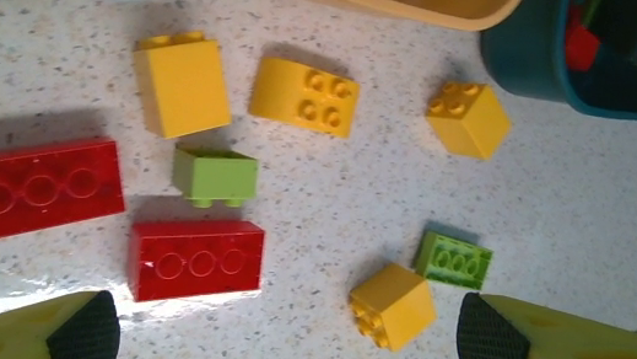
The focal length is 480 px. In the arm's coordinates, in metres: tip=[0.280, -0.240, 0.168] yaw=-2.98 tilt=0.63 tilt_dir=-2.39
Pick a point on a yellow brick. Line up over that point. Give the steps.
Yellow brick: at (296, 94)
Where the gripper would land: (119, 176)
Offset right in the picture ≈ 0.085 m
Offset up in the picture ≈ 0.038 m
Picture right, in the arm's axes = (cos(yaw), sin(yaw)) = (cos(-2.98), sin(-2.98)) = (-0.987, -0.161)
Picture up, in the arm's axes = (-sin(yaw), cos(yaw)) = (0.161, -0.987)
Move = offset right * picture right + offset up * picture up = 0.085 * (-0.987, -0.161) + 0.038 * (0.161, -0.987) = (-0.078, -0.051) m
New position = tip + move = (0.280, -0.240) + (-0.078, -0.051) = (0.202, -0.291) m
Distance to move = sqrt((-0.078)^2 + (-0.051)^2) = 0.093 m
Already lined up (within 0.02 m)? 0.093 >= 0.02, so no
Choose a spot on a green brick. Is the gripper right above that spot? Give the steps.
Green brick: at (205, 173)
Where the gripper would land: (119, 176)
Offset right in the picture ≈ 0.032 m
Offset up in the picture ≈ 0.003 m
Picture right, in the arm's axes = (cos(yaw), sin(yaw)) = (cos(-2.98), sin(-2.98)) = (-0.987, -0.161)
Picture up, in the arm's axes = (-sin(yaw), cos(yaw)) = (0.161, -0.987)
Move = offset right * picture right + offset up * picture up = 0.032 * (-0.987, -0.161) + 0.003 * (0.161, -0.987) = (-0.031, -0.008) m
New position = tip + move = (0.280, -0.240) + (-0.031, -0.008) = (0.249, -0.248) m
Distance to move = sqrt((-0.031)^2 + (-0.008)^2) = 0.032 m
Lined up (within 0.02 m)? 0.032 >= 0.02, so no
